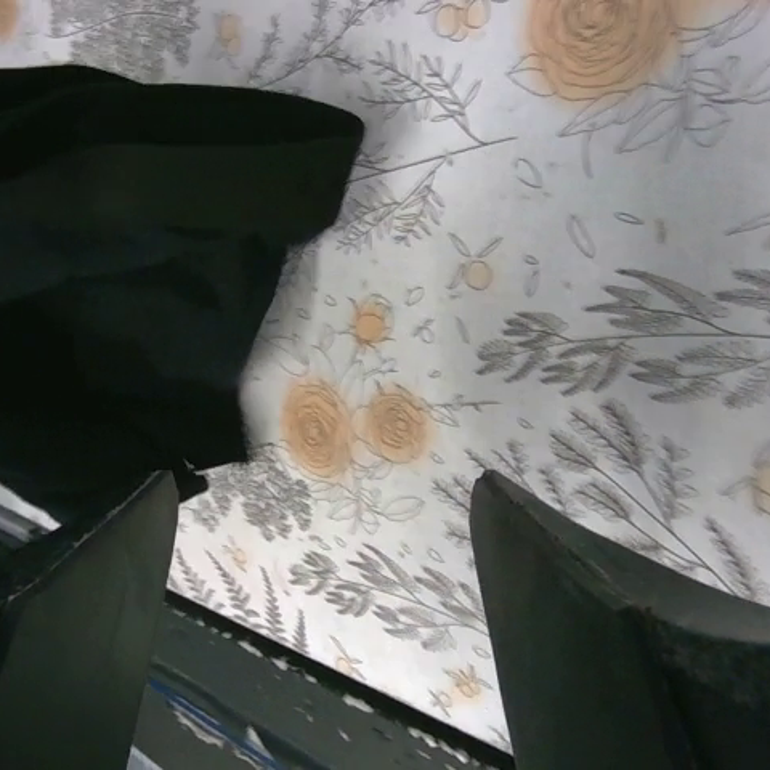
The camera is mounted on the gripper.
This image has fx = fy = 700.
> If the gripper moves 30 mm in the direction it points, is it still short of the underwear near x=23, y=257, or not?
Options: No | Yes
Yes
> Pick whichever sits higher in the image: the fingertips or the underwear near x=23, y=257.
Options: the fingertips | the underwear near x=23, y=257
the underwear near x=23, y=257
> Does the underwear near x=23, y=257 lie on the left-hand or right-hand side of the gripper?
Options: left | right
left
